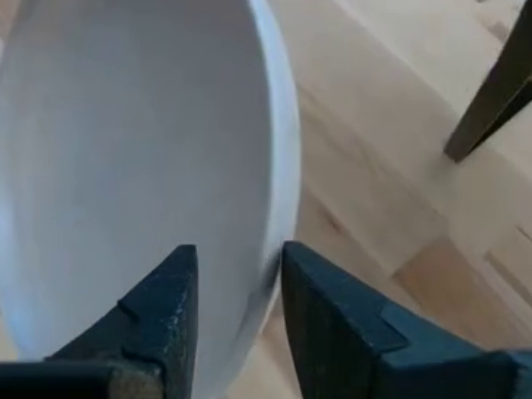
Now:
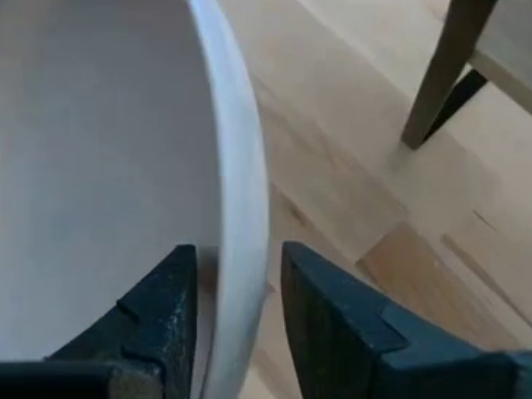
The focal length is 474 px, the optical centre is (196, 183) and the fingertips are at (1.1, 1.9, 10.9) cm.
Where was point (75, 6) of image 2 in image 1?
out of view
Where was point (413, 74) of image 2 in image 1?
[461, 86]
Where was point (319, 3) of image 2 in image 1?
[361, 6]
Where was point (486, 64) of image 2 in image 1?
out of view
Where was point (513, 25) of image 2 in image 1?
out of view
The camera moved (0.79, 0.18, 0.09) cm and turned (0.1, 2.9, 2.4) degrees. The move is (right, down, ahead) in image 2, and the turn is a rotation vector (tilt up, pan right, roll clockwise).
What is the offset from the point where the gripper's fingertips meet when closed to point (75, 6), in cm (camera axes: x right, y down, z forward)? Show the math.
In image 1: out of view, so can't triangulate
Estimated depth ~ 16.4 cm
Right of the camera = (x - centre x) * depth / focal length = (75 - 196) * 16.4 / 474 = -4.2 cm
Down from the camera = (y - centre y) * depth / focal length = (6 - 183) * 16.4 / 474 = -6.1 cm
From the fingertips = (right, down, depth) - fingertips = (-4.2, -6.1, 16.4) - (1.1, 1.9, 10.9) = (-5.3, -8.0, 5.5) cm
Would the fingertips close on that exact spot? no
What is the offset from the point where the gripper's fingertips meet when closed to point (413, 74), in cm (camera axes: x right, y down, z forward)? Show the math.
In image 1: (461, 86)
Lens distortion: small, but the parallax is too slight for a reliable depth
Estimated depth ~ 27.6 cm
Right of the camera = (x - centre x) * depth / focal length = (413 - 196) * 27.6 / 474 = 12.6 cm
Down from the camera = (y - centre y) * depth / focal length = (74 - 183) * 27.6 / 474 = -6.3 cm
From the fingertips = (right, down, depth) - fingertips = (12.6, -6.3, 27.6) - (1.1, 1.9, 10.9) = (11.5, -8.2, 16.7) cm
Would the fingertips close on that exact spot? no
